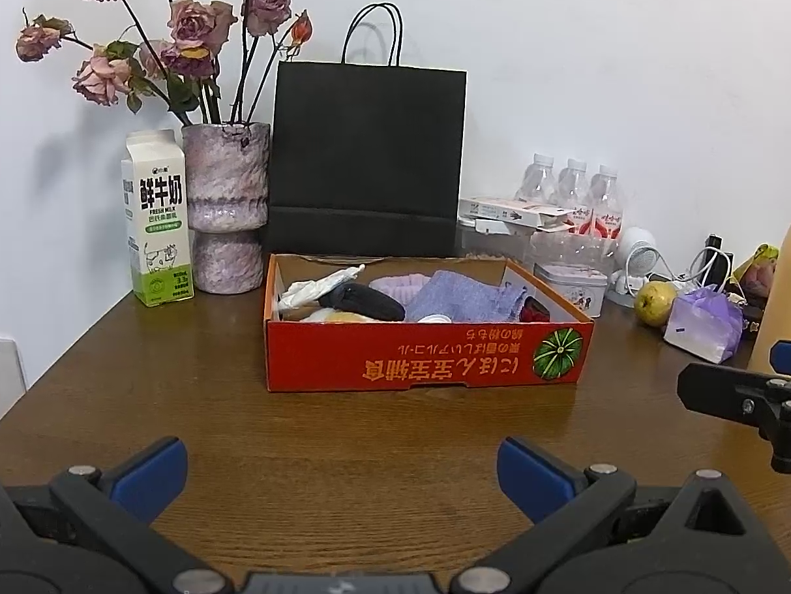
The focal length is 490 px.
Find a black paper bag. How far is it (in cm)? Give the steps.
Position in the image: (369, 160)
Edges: (270, 156), (460, 166)
Size in pixels = √((460 − 270)² + (166 − 156)²) = 190 px
True size ≈ 24.9 cm
Depth = focal length × true size / size in pixels = 490 × 24.9 / 190 = 64.2 cm
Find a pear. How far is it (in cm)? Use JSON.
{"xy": [656, 304], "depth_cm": 60.3}
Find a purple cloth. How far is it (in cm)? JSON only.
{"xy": [467, 299], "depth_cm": 51.0}
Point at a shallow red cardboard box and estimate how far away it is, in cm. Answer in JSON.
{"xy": [424, 363], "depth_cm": 43.8}
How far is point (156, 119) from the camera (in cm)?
68.2
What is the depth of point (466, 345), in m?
0.435
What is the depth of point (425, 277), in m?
0.594
